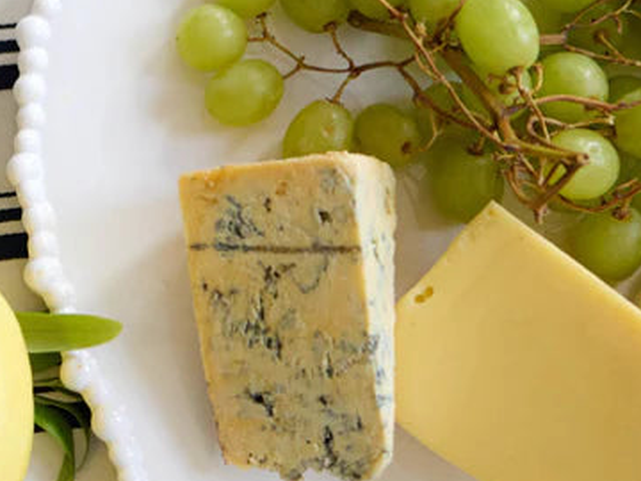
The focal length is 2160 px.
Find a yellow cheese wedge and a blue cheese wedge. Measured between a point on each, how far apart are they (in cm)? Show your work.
Yellow cheese wedge: pixel (567, 392), depth ≈ 53.2 cm
Blue cheese wedge: pixel (298, 310), depth ≈ 52.8 cm
Difference across the image ≈ 6.9 cm
Depth difference = 53.2 - 52.8 = 0.4 cm
Total distance = √(difference across the image² + depth difference²) = √(6.9² + 0.4²) = 6.9 cm
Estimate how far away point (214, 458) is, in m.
0.549
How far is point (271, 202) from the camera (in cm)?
52.5
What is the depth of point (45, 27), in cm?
56.0
